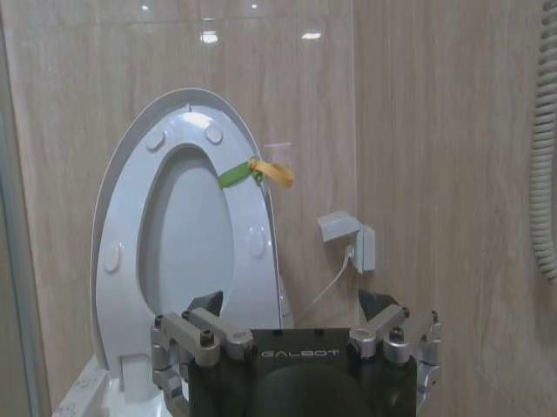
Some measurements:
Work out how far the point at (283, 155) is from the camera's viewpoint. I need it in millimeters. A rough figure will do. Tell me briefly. Looks like 919 mm.
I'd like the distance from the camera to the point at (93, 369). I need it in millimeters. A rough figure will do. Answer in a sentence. Its depth is about 638 mm.
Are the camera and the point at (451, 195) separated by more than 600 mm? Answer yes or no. No.
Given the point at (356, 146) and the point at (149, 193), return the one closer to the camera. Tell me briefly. The point at (149, 193), by the look of it.
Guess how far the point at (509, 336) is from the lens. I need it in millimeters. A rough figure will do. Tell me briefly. Somewhere near 374 mm.
